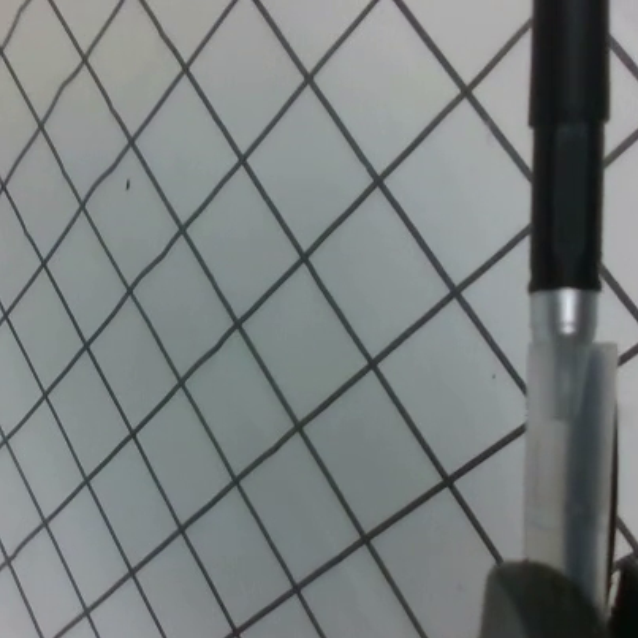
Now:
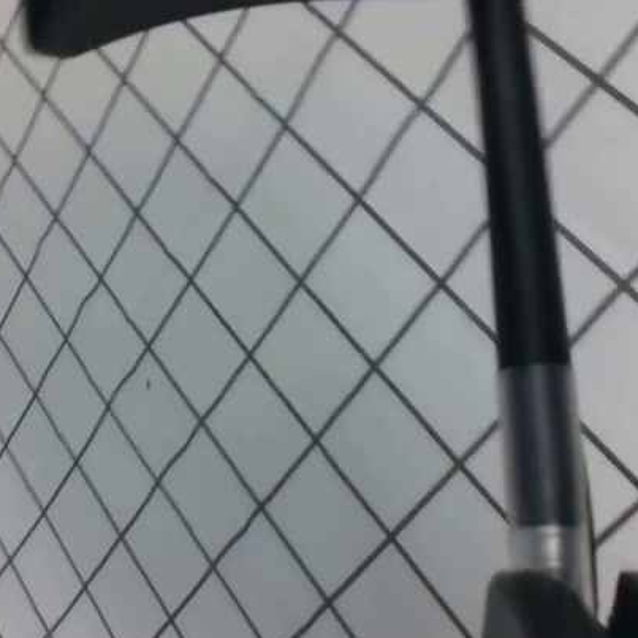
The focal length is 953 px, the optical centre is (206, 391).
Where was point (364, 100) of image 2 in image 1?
out of view
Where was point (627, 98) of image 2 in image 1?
out of view
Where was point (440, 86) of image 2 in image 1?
out of view
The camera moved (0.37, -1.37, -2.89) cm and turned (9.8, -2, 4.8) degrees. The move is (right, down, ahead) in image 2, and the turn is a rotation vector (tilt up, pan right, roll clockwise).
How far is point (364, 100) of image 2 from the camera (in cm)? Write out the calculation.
Same point in image 1: out of view, so can't triangulate
Depth by eye ~ 40.3 cm
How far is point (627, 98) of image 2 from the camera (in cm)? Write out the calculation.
Same point in image 1: out of view, so can't triangulate
Depth by eye ~ 32.9 cm
